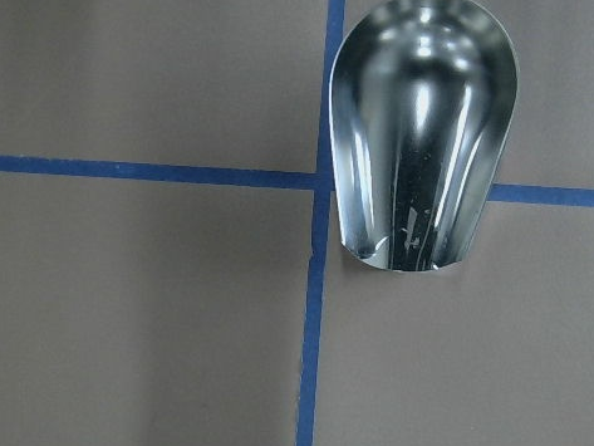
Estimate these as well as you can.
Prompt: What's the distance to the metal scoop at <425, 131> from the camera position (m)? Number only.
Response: 0.313

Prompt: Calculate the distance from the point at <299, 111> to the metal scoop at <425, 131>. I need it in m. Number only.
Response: 0.081

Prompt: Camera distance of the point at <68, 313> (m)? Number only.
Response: 0.365

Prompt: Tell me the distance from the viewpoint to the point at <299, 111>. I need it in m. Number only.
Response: 0.354

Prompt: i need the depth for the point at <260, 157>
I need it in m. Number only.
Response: 0.356

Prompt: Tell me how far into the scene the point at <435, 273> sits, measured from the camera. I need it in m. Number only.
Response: 0.339

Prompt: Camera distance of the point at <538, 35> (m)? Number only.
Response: 0.339

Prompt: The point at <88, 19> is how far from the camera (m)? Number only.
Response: 0.372

